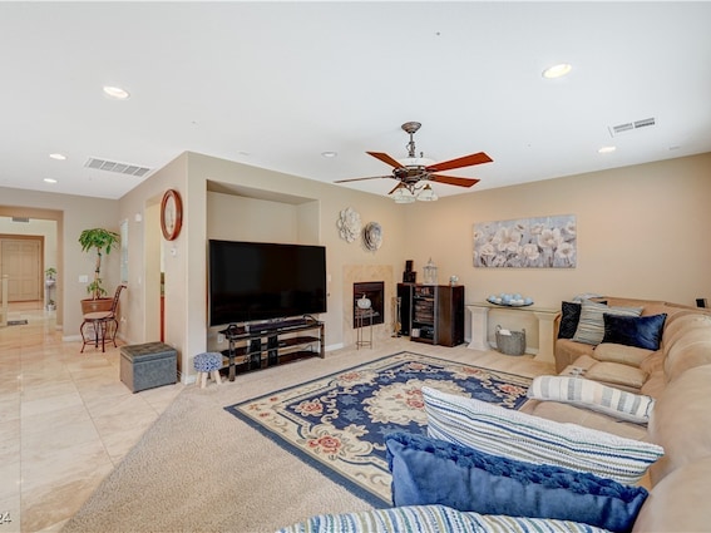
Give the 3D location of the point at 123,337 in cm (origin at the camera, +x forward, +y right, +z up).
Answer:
(607, -409, -125)

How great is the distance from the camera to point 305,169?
15.5 ft

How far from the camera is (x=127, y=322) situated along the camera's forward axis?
5842 millimetres

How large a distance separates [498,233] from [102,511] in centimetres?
574

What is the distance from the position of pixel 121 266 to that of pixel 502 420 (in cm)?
717

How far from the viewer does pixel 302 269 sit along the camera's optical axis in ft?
16.4

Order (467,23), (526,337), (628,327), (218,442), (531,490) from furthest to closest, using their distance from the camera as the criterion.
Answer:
(526,337), (628,327), (218,442), (467,23), (531,490)

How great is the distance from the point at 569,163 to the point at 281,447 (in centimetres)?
465

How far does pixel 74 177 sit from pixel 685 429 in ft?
21.5

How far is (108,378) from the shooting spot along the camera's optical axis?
408 centimetres

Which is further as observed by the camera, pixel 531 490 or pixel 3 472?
pixel 3 472

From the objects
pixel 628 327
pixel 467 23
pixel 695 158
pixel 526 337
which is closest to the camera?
pixel 467 23

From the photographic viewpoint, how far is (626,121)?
326cm

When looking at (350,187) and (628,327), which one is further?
(350,187)

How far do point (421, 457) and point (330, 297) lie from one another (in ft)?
15.4

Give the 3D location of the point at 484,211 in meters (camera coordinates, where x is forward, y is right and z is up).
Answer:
(6.02, 2.15, 0.92)

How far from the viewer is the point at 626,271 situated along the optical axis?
15.7 ft

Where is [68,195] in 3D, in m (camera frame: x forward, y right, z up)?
(6.01, -5.04, 1.25)

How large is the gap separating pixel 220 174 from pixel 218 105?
1.46 meters

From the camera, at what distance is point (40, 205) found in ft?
19.0

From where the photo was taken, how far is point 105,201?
6.44m

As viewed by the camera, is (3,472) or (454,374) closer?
(3,472)

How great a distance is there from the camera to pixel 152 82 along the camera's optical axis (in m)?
2.45
